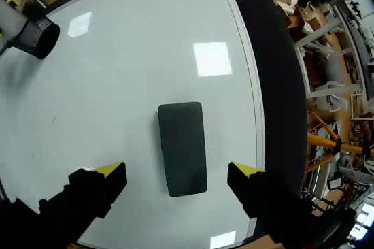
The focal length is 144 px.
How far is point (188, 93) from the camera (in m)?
0.191
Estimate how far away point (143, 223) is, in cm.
18.7
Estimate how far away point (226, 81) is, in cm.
19.2
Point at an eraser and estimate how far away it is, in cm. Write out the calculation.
Pixel: (183, 147)
Edges: (162, 151), (204, 147)
Apparent size = sqrt((204 - 162)^2 + (151 - 147)^2) = 42 px
True size: about 4.6 cm
Depth = focal length * true size / apparent size = 144 * 4.6 / 42 = 15.8 cm
